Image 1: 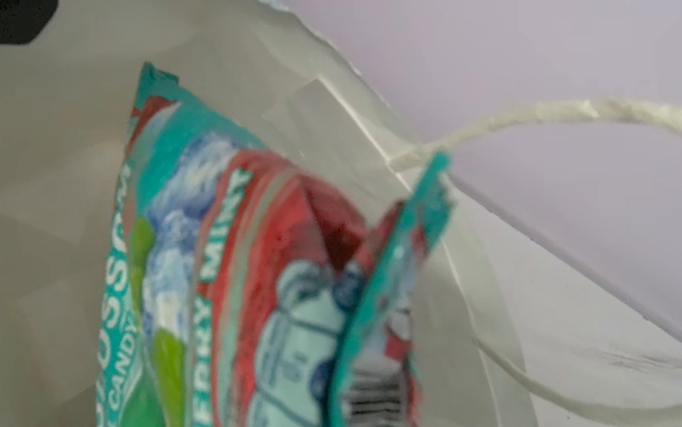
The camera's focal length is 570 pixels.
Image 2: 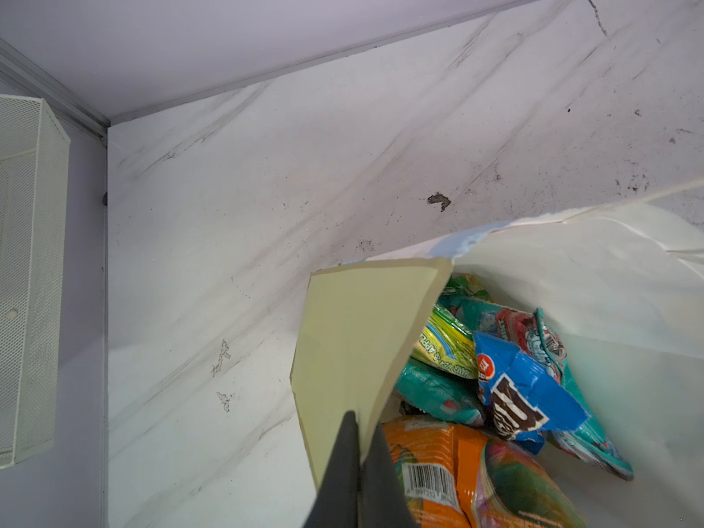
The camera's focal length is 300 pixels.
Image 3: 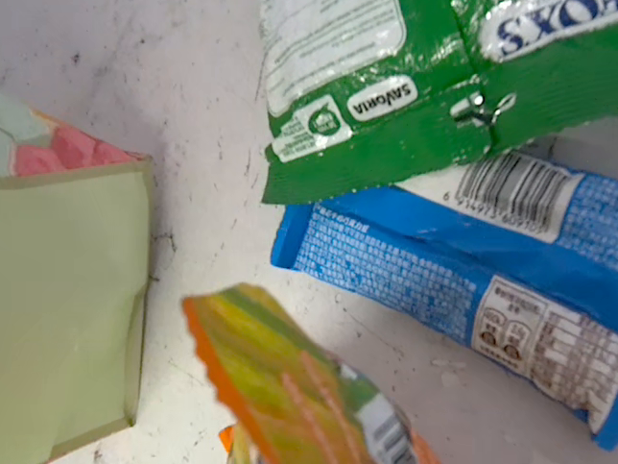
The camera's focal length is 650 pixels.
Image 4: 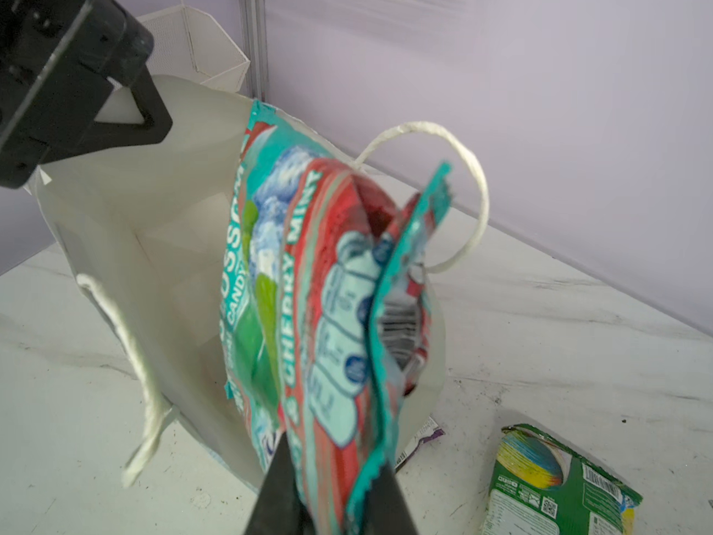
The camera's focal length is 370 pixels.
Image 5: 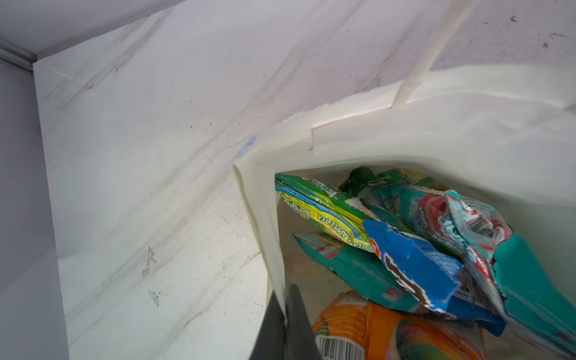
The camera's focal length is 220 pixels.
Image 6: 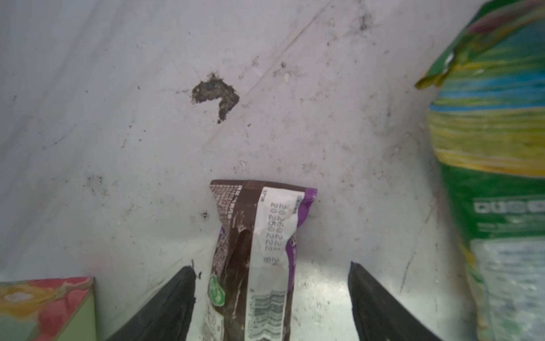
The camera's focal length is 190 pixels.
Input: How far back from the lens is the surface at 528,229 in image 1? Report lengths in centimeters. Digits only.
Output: 65.1
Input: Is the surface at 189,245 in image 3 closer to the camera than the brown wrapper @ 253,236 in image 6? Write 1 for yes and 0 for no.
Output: 0
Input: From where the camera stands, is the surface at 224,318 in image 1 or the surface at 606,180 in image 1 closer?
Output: surface at 224,318 in image 1
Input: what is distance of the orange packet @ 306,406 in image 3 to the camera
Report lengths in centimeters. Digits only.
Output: 10.1
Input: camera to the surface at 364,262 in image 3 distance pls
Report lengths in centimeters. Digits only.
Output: 20.1
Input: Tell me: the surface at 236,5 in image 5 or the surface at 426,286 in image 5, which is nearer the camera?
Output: surface at 426,286 in image 5
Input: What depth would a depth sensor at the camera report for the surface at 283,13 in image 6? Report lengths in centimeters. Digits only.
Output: 10.6
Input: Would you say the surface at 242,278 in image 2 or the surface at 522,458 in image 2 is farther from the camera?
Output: surface at 242,278 in image 2
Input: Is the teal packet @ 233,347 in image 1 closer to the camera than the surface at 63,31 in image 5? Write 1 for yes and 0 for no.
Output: 1
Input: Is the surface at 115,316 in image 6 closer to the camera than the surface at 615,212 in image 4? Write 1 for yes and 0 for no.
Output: 1
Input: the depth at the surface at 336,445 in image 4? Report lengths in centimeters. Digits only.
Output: 6.6
